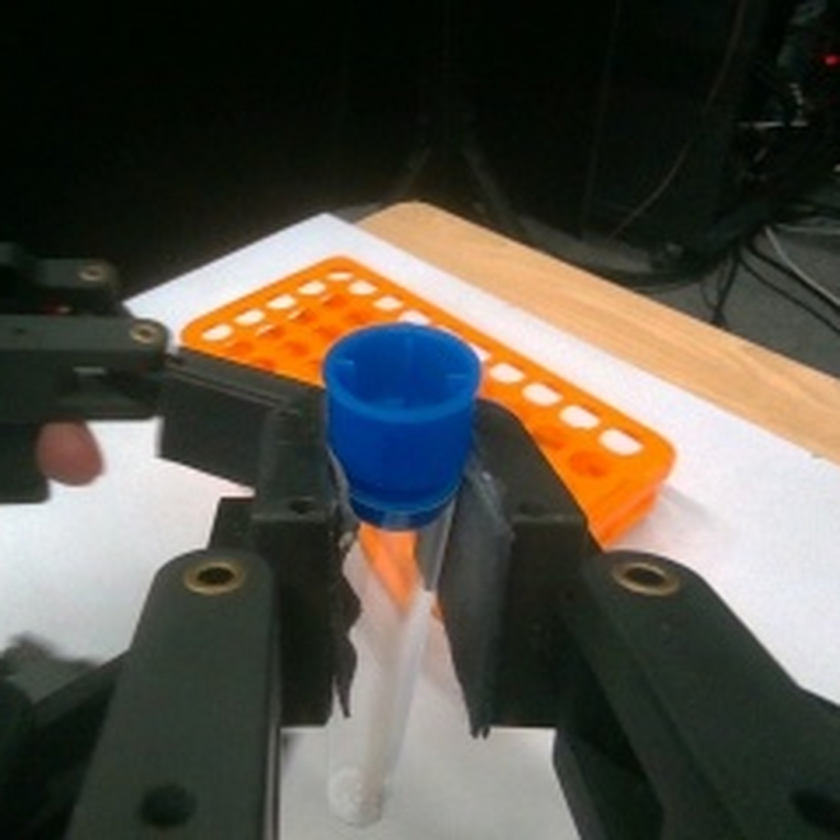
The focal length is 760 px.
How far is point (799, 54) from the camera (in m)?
1.638
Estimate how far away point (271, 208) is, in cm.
138.1
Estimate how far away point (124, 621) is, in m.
0.343
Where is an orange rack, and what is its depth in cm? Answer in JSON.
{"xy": [278, 327], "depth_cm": 43.2}
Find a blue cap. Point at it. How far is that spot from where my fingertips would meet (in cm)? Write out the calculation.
Where the fingertips would meet: at (370, 477), depth ≈ 11.2 cm
Blue cap: at (400, 372), depth ≈ 7.6 cm
Ahead = object depth - fingertip depth = 7.6 - 11.2 = -3.6 cm
Right of the fingertips ≈ 0.0 cm
Down from the fingertips ≈ -1.3 cm
Straight-line distance = √(ahead² + right² + down²) = √((-3.6)² + 0.0² + (-1.3)²) = 3.8 cm
